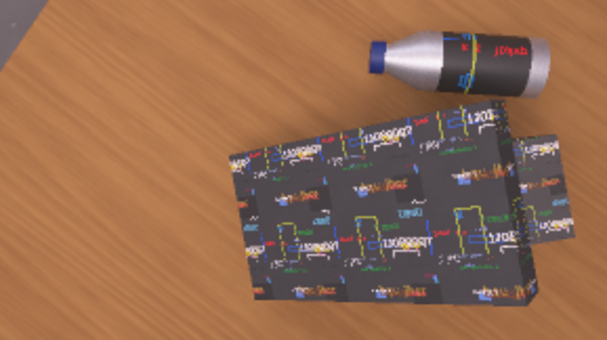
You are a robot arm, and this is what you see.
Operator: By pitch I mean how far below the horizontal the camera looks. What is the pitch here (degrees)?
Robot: 86
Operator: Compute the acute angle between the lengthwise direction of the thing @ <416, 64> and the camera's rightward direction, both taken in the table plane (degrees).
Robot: 5
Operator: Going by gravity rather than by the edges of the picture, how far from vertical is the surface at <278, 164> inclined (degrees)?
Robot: 57
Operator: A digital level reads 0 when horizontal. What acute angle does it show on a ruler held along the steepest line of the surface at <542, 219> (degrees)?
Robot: 0
